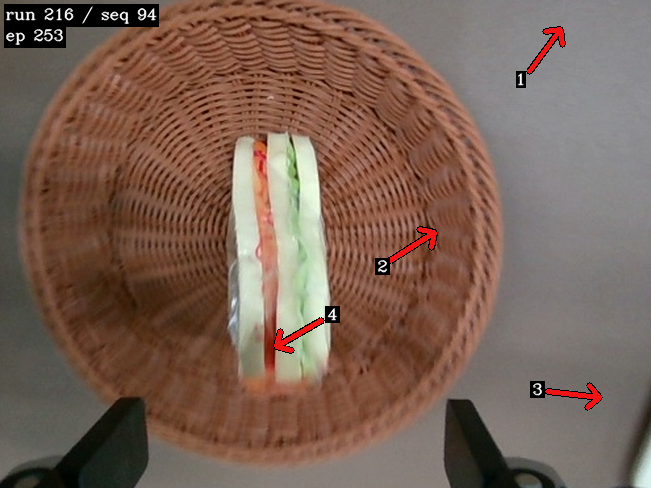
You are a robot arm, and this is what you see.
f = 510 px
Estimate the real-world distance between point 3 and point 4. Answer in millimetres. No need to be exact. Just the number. 266
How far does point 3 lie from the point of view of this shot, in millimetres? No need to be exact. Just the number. 374
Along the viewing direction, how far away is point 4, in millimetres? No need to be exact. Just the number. 253
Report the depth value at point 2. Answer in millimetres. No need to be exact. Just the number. 338
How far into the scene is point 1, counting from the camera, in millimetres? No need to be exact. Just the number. 321
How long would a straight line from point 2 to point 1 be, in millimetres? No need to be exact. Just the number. 152
